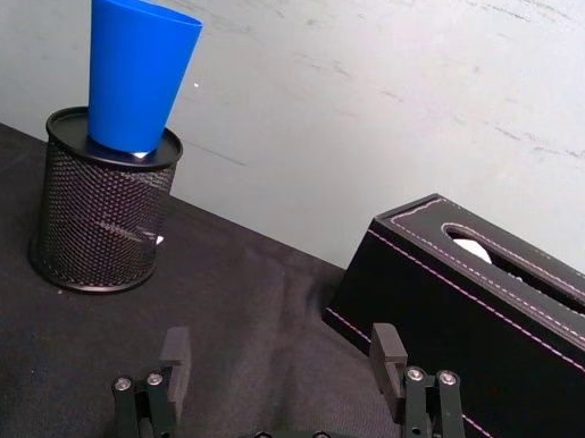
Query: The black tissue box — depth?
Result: Approximately 26 centimeters.
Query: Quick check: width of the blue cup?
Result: Approximately 5 centimeters.
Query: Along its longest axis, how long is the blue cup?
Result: Approximately 9 centimeters.
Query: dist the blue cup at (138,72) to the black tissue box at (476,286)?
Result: Approximately 23 centimeters.
